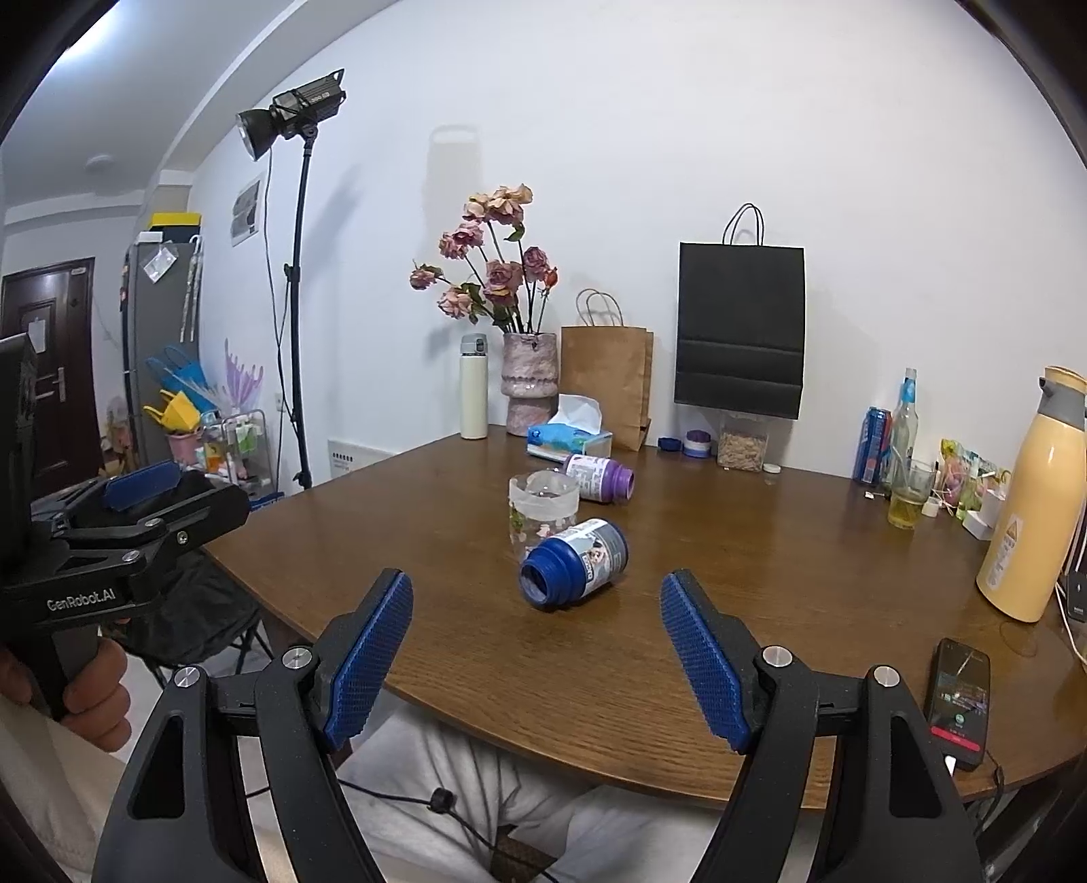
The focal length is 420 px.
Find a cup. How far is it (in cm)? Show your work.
Pixel: (545, 498)
Edge pixels: (509, 515), (576, 515)
Size in the image = 576 − 509 = 67 px
Actual size ≈ 6.7 cm
Depth = focal length × actual size ÷ size in the image = 420 × 6.7 ÷ 67 = 42.0 cm
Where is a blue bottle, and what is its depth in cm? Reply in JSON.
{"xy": [586, 556], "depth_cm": 35.7}
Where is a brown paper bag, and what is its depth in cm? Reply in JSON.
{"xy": [605, 363], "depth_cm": 89.1}
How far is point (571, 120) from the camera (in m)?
0.793
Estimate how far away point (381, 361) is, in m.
1.264
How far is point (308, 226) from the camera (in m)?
1.271
